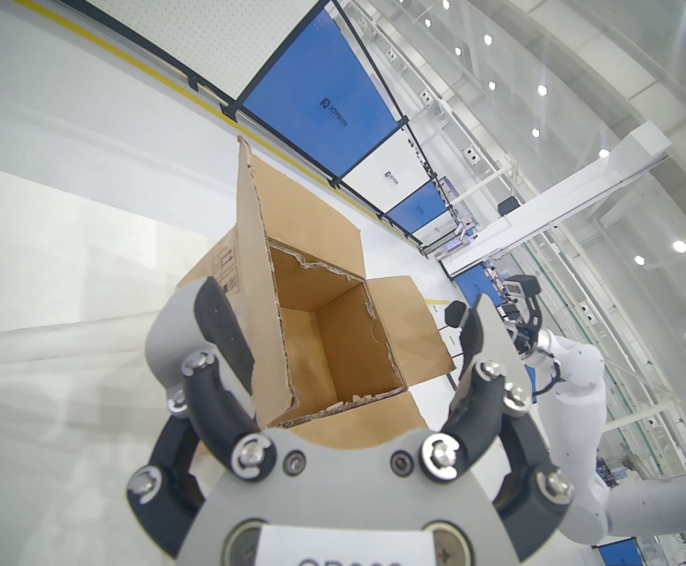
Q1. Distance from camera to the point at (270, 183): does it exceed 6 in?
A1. Yes

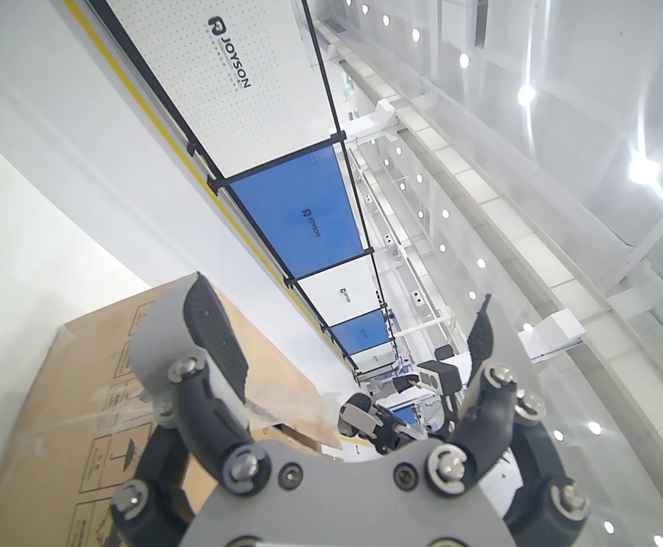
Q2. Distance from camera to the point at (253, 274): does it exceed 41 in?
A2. Yes

